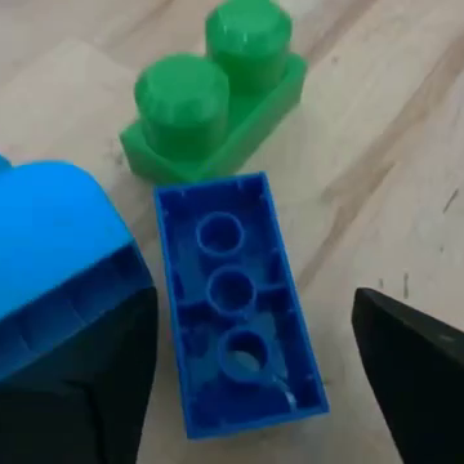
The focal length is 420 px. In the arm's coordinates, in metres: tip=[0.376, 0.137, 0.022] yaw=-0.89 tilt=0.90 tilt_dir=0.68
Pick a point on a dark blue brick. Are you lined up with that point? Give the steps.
Dark blue brick: pixel (237, 303)
Going straight down, the gripper lands at: (260, 306)
Gap right in the picture ~ -0.006 m
Gap up in the picture ~ -0.001 m
Picture right, in the arm's axes = (cos(yaw), sin(yaw)) = (cos(-0.89), sin(-0.89)) = (0.629, -0.777)
Picture up, in the arm's axes = (-sin(yaw), cos(yaw)) = (0.777, 0.629)
Move = gap right * picture right + gap up * picture up = -0.006 * (0.629, -0.777) + (-0.001) * (0.777, 0.629) = (-0.005, 0.004) m
Target = tip + move = (0.376, 0.137) + (-0.005, 0.004) = (0.371, 0.141) m
Length of the move = sqrt((-0.005)**2 + 0.004**2) = 0.006 m
Lined up (within 0.02 m)? 0.006 < 0.02, so yes
